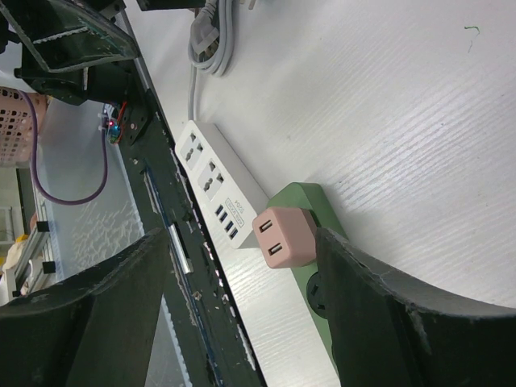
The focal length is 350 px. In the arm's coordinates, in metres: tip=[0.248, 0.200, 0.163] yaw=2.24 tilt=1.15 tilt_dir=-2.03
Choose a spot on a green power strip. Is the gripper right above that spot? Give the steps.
Green power strip: at (301, 195)
Spot straight below the gripper: (386, 228)
Gap right in the picture: about -0.057 m
Gap up in the picture: about 0.027 m
Picture right, in the arm's axes = (cos(yaw), sin(yaw)) = (cos(2.24), sin(2.24)) = (-0.620, 0.784)
Picture up, in the arm's axes = (-sin(yaw), cos(yaw)) = (-0.784, -0.620)
Move = gap right * picture right + gap up * picture up = -0.057 * (-0.620, 0.784) + 0.027 * (-0.784, -0.620) = (0.014, -0.061) m
Target = tip + move = (0.248, 0.200) + (0.014, -0.061) = (0.262, 0.139) m
Length of the move = sqrt(0.014^2 + (-0.061)^2) = 0.063 m
Lined up (within 0.02 m)? 0.063 >= 0.02, so no
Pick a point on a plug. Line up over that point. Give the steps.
Plug: at (285, 226)
Spot straight below the gripper: (386, 228)
Gap right in the picture: about -0.042 m
Gap up in the picture: about 0.002 m
Picture right, in the arm's axes = (cos(yaw), sin(yaw)) = (cos(2.24), sin(2.24)) = (-0.620, 0.784)
Picture up, in the arm's axes = (-sin(yaw), cos(yaw)) = (-0.784, -0.620)
Move = gap right * picture right + gap up * picture up = -0.042 * (-0.620, 0.784) + 0.002 * (-0.784, -0.620) = (0.024, -0.034) m
Target = tip + move = (0.248, 0.200) + (0.024, -0.034) = (0.272, 0.166) m
Length of the move = sqrt(0.024^2 + (-0.034)^2) = 0.042 m
Already lined up (within 0.02 m)? 0.042 >= 0.02, so no
